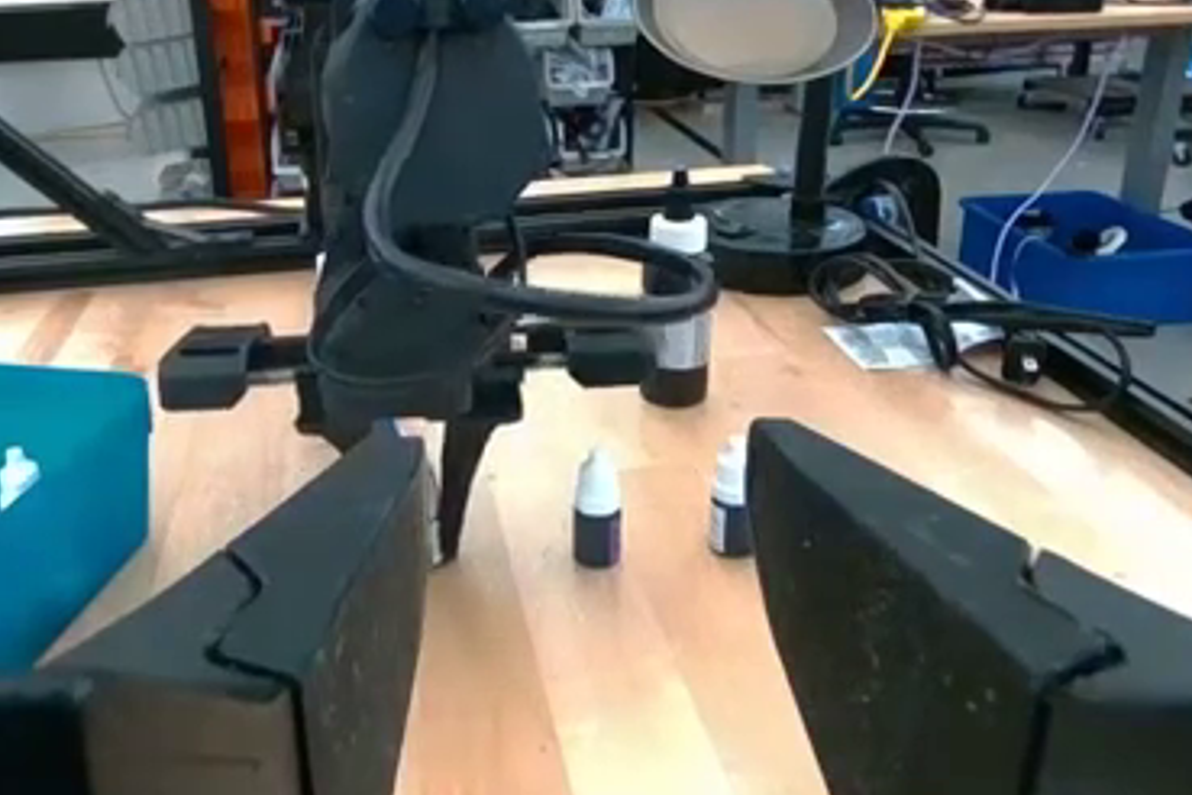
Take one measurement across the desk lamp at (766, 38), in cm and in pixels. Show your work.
True size ≈ 11.2 cm
Edge pixels: (672, 60), (880, 14)
Size in the image = √((880 − 672)² + (60 − 14)²) = 213 px
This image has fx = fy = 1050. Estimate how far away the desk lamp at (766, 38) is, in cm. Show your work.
Distance = focal length × true size / size in the image = 1050 × 11.2 / 213 = 55.2 cm
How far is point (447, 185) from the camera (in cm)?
29.6
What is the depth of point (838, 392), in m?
0.543
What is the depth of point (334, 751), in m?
0.065
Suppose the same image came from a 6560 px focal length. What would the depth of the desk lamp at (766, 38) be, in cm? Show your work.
Distance = focal length × true size / size in the image = 6560 × 11.2 / 213 = 344.9 cm
